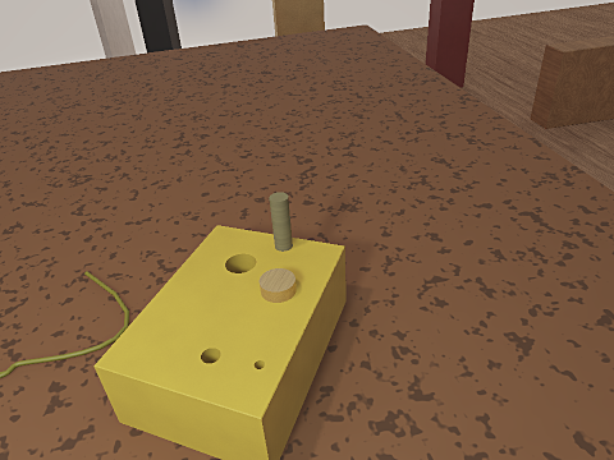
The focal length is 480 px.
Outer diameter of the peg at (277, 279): 2.2 centimeters
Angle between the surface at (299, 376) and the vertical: 0°
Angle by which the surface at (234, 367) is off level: 0°
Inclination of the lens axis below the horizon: 35°
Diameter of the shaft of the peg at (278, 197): 1.3 centimeters
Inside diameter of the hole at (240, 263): 2.1 centimeters
